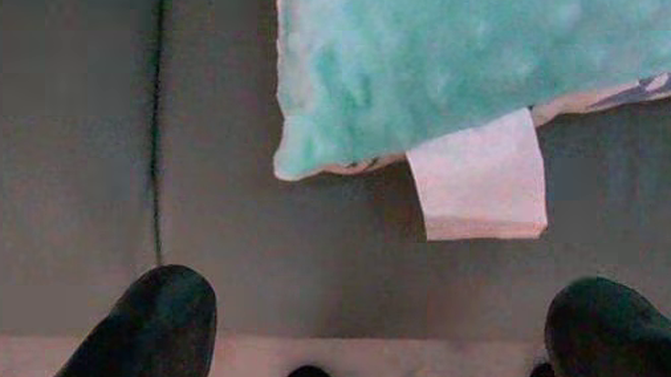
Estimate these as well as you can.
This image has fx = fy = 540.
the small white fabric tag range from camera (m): 0.179
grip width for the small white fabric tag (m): 0.042
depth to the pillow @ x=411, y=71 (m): 0.173
